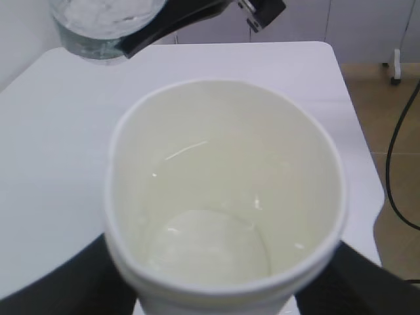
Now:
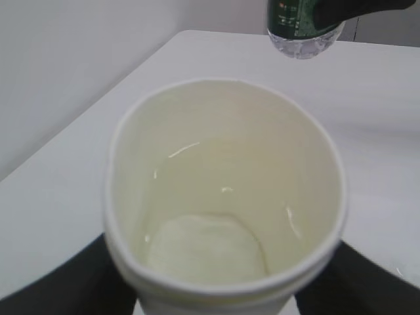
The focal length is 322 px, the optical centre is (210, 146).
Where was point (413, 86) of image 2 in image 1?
[292, 79]
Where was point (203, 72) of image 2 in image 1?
[76, 92]
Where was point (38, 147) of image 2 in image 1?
out of view
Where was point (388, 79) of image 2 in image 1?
[269, 76]
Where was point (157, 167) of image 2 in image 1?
moved
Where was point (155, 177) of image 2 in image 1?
moved
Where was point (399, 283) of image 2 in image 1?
on the gripper
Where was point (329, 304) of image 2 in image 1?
on the gripper
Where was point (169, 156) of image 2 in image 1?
moved
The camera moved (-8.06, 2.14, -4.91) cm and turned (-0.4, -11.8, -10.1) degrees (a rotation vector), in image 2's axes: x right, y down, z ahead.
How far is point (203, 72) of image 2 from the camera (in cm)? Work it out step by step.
In image 1: (76, 92)
Lens distortion: small
Corrected for the turn = (76, 92) rotated by (0.4, 11.8, 10.1) degrees = (159, 77)
Parallax in x = 159 - 203 = -44 px
Pixels from centre = 159 - 210 = -51 px
Depth = (focal length * move right - pixels from centre * move ahead) / parallax = (322 * (-8.06) - (-51) * (-4.91)) / (-44) = (-2595.32 - 250.41) / (-44) = -2845.73 / (-44) = 64.7 cm
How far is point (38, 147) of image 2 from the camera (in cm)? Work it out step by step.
In image 1: out of view, so can't triangulate
Depth by eye ~ 51.3 cm
